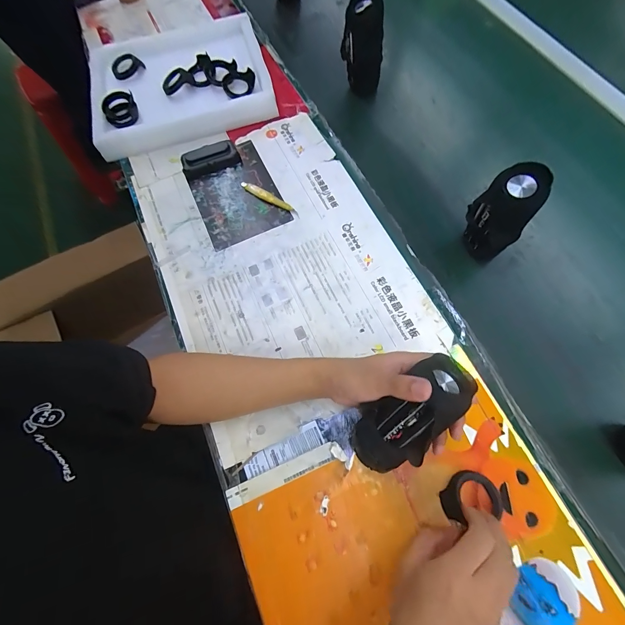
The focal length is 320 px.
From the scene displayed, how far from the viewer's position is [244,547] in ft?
1.268

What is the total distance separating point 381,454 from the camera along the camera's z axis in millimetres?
356

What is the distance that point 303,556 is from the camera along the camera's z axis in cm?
37.8

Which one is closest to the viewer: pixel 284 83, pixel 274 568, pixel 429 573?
pixel 429 573

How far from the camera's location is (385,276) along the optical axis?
1.647 feet

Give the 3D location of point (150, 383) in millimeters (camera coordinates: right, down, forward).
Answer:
(-195, 85, 379)

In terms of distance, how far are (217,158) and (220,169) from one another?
2.0cm

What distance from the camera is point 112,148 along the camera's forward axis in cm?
61.3

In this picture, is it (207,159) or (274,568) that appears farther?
(207,159)

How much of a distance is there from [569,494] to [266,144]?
28.25 inches

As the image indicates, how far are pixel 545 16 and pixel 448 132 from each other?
1339 millimetres

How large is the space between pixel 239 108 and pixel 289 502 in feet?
2.276

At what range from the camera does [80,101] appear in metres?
1.005

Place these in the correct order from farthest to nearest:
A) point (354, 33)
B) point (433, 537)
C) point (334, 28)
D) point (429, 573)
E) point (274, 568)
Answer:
1. point (334, 28)
2. point (354, 33)
3. point (274, 568)
4. point (433, 537)
5. point (429, 573)

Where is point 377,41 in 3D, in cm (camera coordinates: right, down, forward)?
(12.2, -50.8, 59.3)

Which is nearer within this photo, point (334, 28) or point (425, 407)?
point (425, 407)

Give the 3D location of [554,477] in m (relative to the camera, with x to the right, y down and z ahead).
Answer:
(0.299, 0.204, 0.390)

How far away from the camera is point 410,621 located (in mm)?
288

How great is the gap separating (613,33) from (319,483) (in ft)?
6.283

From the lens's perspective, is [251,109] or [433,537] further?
[251,109]

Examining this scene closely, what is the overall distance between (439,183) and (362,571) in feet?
2.238

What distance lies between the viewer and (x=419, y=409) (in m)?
0.314

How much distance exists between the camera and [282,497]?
0.400 m
